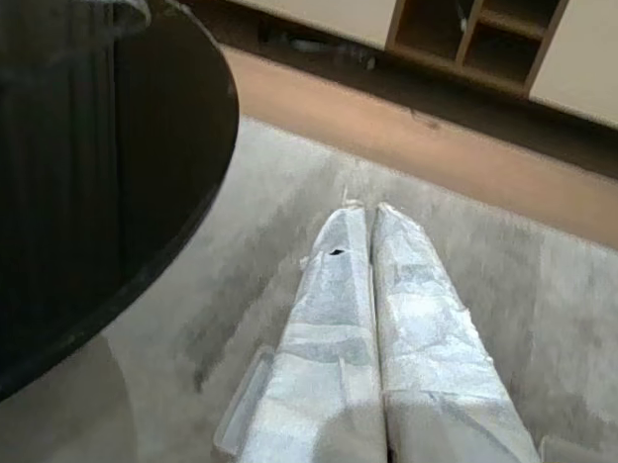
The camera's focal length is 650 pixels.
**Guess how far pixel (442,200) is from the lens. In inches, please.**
about 53.1 inches

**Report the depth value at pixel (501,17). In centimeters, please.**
about 148.5 centimeters

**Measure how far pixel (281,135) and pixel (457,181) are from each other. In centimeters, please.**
about 40.1 centimeters

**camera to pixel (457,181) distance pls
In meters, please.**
about 1.421 meters

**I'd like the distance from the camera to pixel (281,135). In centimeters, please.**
about 144.1 centimeters

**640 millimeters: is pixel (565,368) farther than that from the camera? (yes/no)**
yes

